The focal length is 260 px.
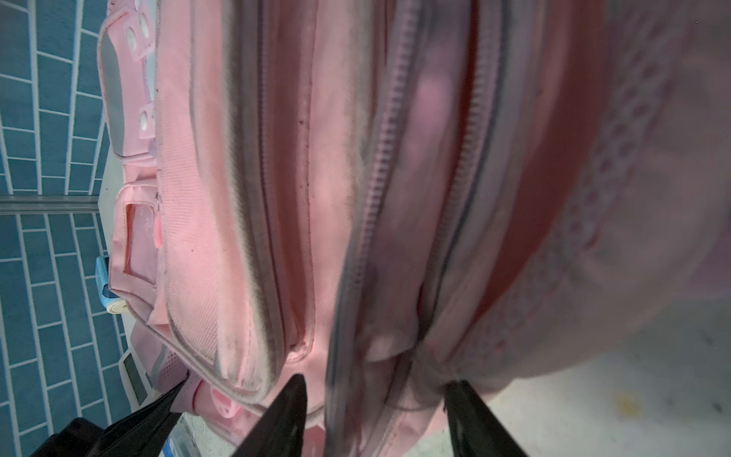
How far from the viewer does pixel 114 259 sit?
0.274 metres

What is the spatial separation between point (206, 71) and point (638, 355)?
0.174m

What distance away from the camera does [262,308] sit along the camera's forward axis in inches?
4.14

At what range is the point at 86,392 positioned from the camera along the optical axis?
592mm

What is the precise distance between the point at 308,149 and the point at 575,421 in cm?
14.1

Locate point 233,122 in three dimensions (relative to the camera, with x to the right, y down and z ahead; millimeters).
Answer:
(-43, -34, 82)

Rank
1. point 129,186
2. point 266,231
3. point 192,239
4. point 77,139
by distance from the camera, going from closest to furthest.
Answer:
1. point 266,231
2. point 192,239
3. point 129,186
4. point 77,139

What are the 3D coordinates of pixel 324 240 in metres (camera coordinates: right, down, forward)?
(-0.017, 0.002, 0.100)

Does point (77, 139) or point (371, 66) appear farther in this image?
point (77, 139)

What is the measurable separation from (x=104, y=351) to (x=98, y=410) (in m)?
0.121

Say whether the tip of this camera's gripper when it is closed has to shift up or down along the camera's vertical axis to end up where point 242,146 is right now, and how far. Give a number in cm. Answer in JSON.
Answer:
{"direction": "up", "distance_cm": 7.9}

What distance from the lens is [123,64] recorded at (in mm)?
233

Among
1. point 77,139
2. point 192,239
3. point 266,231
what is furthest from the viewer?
point 77,139

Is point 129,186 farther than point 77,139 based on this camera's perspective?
No

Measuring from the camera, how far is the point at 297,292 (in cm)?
11.2

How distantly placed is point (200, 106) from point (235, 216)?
39mm

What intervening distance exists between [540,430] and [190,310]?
0.196 meters

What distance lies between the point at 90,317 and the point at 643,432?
0.976m

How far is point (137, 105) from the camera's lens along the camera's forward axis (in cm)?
23.0

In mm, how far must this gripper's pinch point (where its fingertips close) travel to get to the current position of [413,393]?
17

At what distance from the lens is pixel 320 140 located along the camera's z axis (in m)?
0.087

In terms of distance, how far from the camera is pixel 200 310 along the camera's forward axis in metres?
0.157

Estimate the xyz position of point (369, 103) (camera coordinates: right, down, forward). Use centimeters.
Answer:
(0.0, -3.5, 7.2)

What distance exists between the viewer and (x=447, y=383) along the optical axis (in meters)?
0.091

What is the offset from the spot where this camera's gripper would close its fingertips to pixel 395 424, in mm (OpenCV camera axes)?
(10, 19, 7)

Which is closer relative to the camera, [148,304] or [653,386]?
[653,386]

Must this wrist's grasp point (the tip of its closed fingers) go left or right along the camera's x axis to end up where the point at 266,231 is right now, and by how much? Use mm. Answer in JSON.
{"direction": "left", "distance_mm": 39}
